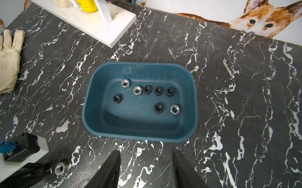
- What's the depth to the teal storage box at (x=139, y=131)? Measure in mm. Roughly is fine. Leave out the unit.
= 270
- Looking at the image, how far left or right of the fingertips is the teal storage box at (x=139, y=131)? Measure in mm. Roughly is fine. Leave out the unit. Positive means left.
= +20
